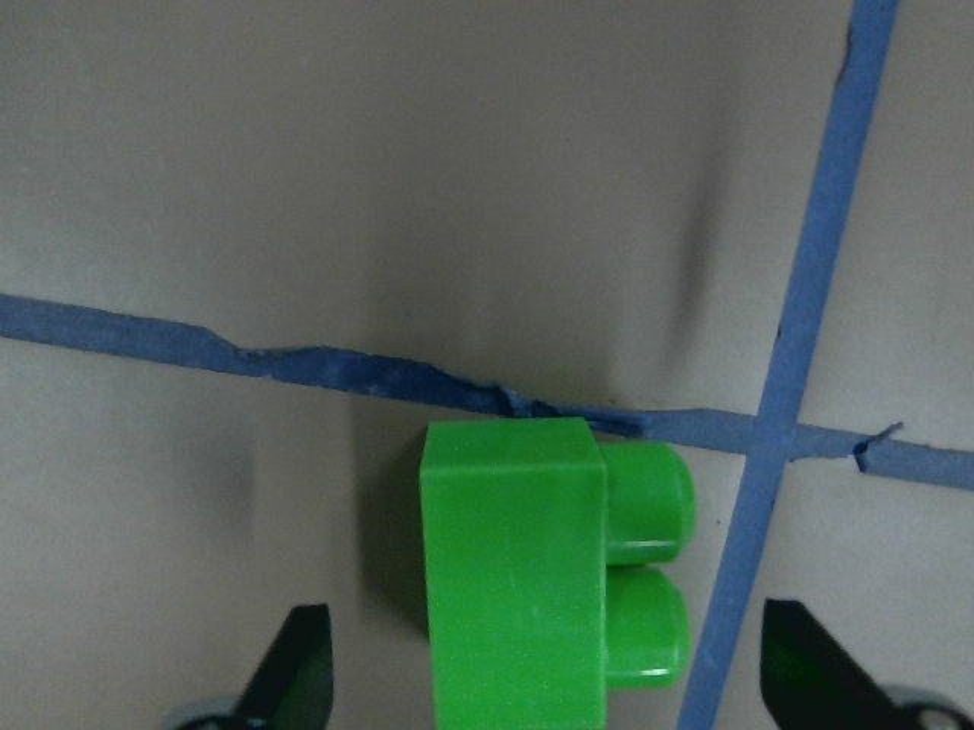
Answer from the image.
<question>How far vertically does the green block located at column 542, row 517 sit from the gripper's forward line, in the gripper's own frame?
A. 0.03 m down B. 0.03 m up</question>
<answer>B</answer>
